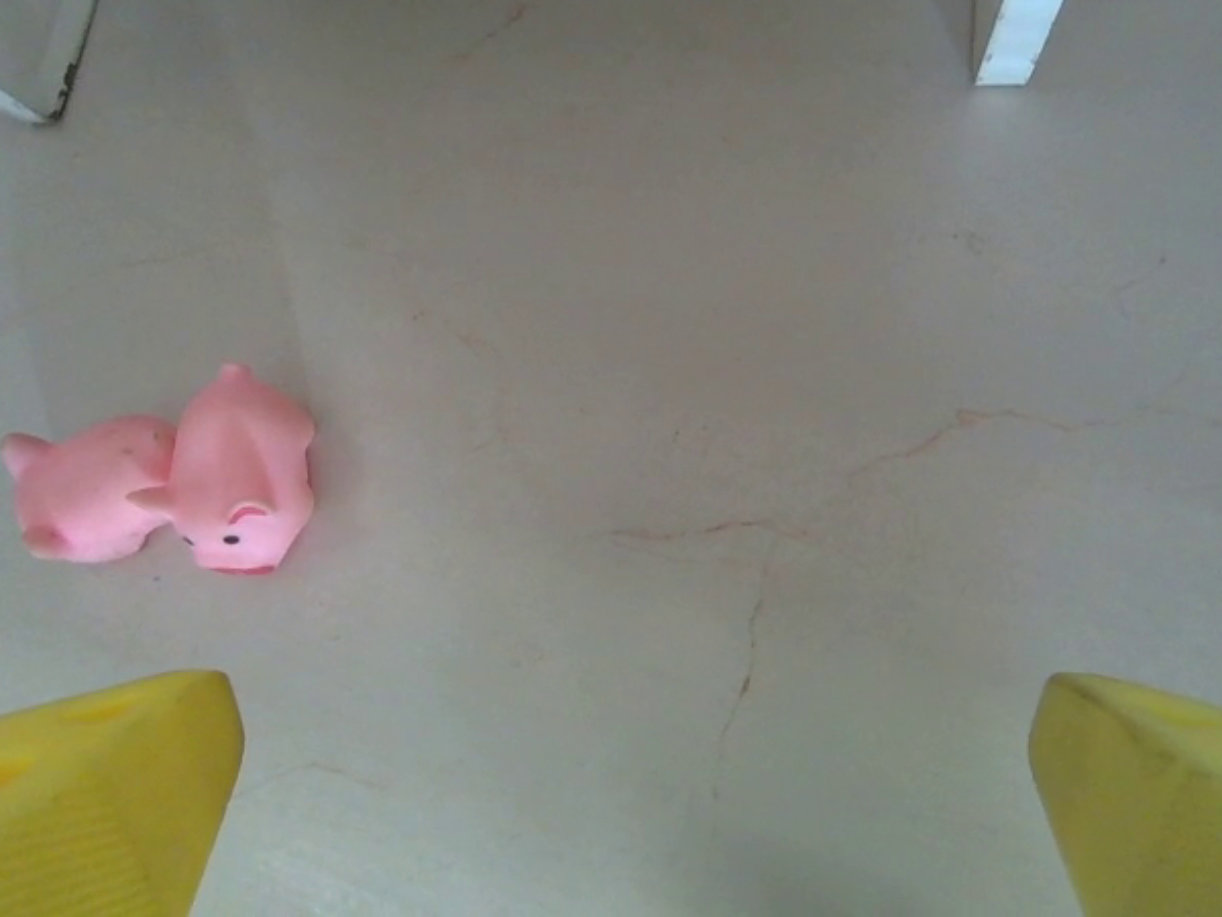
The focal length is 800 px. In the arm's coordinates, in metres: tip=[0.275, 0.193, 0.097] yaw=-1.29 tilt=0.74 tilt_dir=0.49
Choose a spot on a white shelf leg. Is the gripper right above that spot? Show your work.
White shelf leg: at (1007, 11)
Where the gripper would land: (705, 680)
Gap right in the picture ≈ 0.068 m
Gap up in the picture ≈ 0.136 m
Picture right, in the arm's axes = (cos(yaw), sin(yaw)) = (cos(-1.29), sin(-1.29)) = (0.277, -0.961)
Picture up, in the arm's axes = (-sin(yaw), cos(yaw)) = (0.961, 0.277)
Move = gap right × picture right + gap up × picture up = 0.068 × (0.277, -0.961) + 0.136 × (0.961, 0.277) = (0.150, -0.028) m
Target = tip + move = (0.275, 0.193) + (0.150, -0.028) = (0.425, 0.165) m
Length of the move = √(0.150² + (-0.028)²) = 0.153 m
Lined up (within 0.02 m)? 0.153 ≥ 0.02, so no
